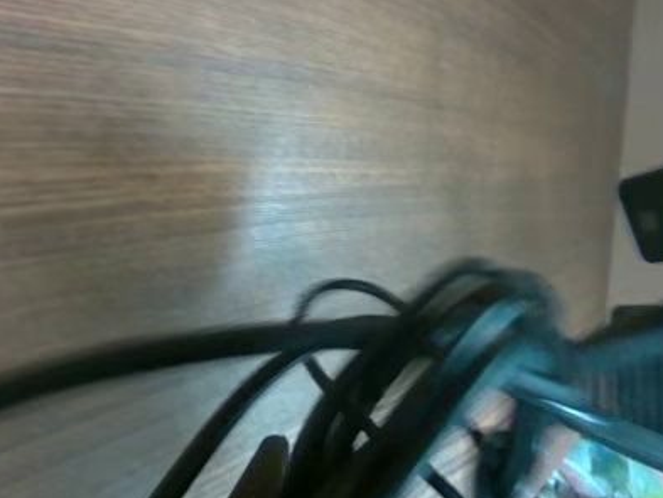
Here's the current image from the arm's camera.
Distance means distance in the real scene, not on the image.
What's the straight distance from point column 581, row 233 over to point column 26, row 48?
approximately 66.1 centimetres

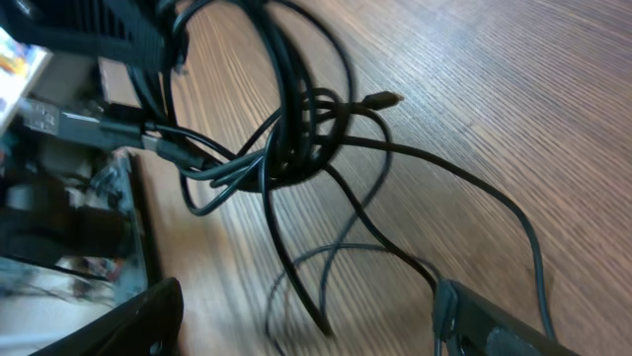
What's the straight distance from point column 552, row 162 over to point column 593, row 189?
approximately 2.6 centimetres

